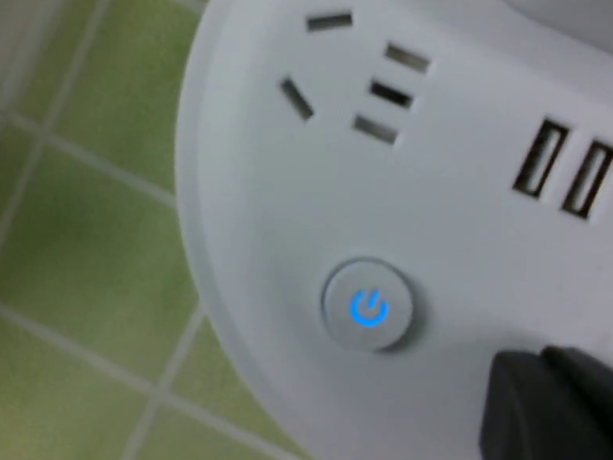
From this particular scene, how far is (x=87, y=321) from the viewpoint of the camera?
156mm

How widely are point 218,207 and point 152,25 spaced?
49mm

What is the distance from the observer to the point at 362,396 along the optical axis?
126 mm

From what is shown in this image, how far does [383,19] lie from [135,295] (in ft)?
0.26

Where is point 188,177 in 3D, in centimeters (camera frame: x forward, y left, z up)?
(12.4, 2.1, 0.9)

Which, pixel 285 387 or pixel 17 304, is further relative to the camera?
pixel 17 304

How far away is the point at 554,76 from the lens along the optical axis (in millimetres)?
118

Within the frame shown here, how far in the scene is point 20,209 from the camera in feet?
0.50

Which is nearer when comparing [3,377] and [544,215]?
[544,215]

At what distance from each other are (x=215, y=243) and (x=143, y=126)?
4.1cm

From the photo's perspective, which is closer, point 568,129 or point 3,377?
point 568,129

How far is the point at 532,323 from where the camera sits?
0.12 metres

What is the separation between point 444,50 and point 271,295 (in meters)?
0.05

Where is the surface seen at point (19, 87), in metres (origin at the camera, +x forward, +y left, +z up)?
(0.149, 0.060, 0.030)

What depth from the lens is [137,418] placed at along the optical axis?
158mm

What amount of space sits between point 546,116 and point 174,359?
0.298 feet

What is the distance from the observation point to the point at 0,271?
155 millimetres

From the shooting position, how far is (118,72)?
0.491 ft

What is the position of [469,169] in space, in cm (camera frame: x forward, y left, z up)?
(12.0, -2.7, 1.0)

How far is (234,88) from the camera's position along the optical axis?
4.72 inches

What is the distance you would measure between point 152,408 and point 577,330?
9.0 cm
